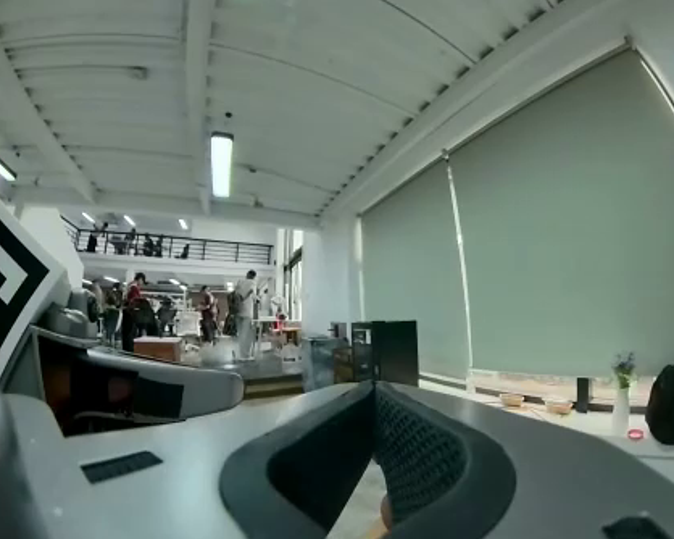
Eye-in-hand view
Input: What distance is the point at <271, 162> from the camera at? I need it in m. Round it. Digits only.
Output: 2.80
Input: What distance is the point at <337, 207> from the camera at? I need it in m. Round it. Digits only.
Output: 3.74
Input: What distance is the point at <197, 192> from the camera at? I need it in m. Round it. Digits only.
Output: 3.42
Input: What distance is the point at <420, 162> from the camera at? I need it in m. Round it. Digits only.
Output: 2.22
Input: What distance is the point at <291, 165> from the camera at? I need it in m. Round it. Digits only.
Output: 2.87
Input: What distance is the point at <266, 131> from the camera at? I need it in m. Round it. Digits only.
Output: 2.26
